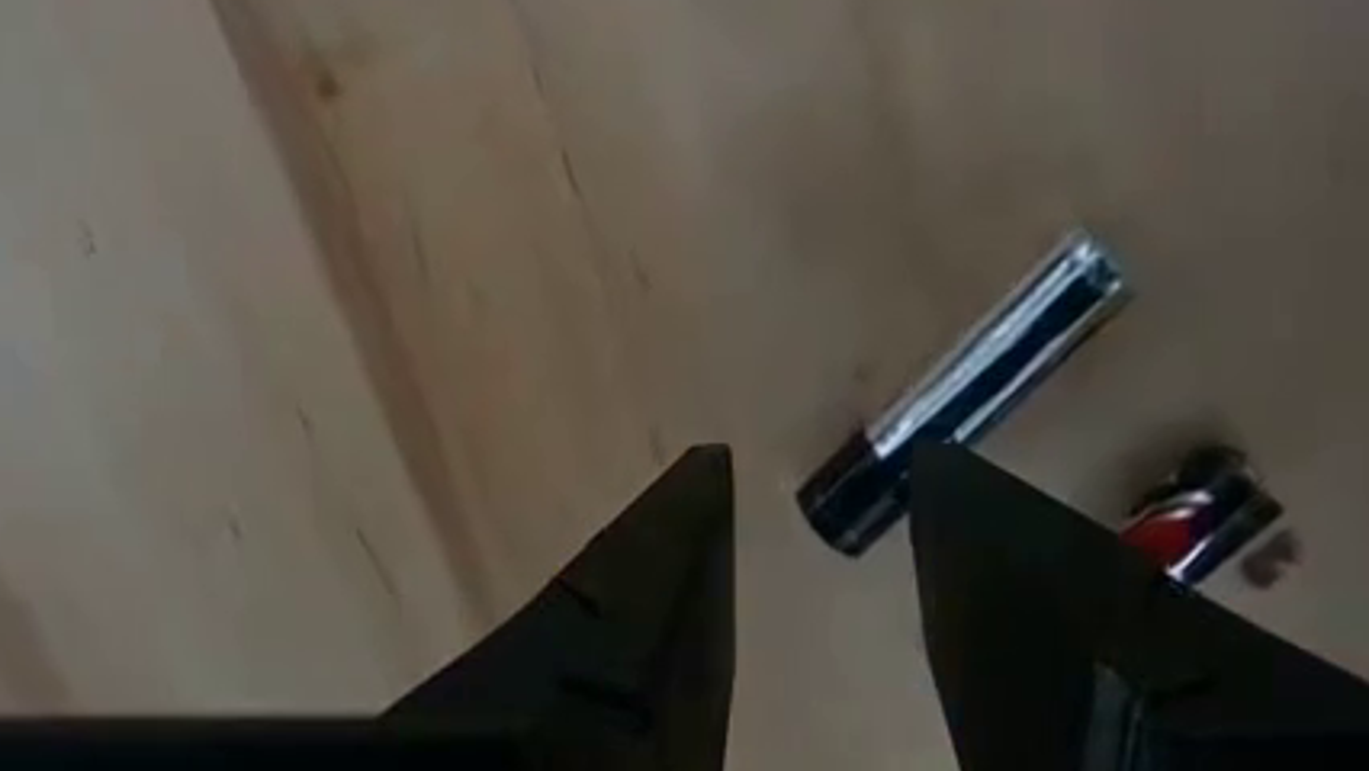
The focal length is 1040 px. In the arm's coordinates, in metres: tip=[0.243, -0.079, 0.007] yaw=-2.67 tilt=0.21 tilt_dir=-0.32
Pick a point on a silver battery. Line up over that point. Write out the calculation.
Silver battery: at (968, 393)
Where the gripper would land: (816, 456)
Offset right in the picture ≈ 0.017 m
Offset up in the picture ≈ 0.009 m
Picture right, in the arm's axes = (cos(yaw), sin(yaw)) = (cos(-2.67), sin(-2.67)) = (-0.891, -0.454)
Picture up, in the arm's axes = (-sin(yaw), cos(yaw)) = (0.454, -0.891)
Move = offset right · picture right + offset up · picture up = 0.017 · (-0.891, -0.454) + 0.009 · (0.454, -0.891) = (-0.011, -0.016) m
New position = tip + move = (0.243, -0.079) + (-0.011, -0.016) = (0.232, -0.095) m
Length of the move = √((-0.011)² + (-0.016)²) = 0.019 m
Already lined up (within 0.02 m)? 0.019 < 0.02, so yes
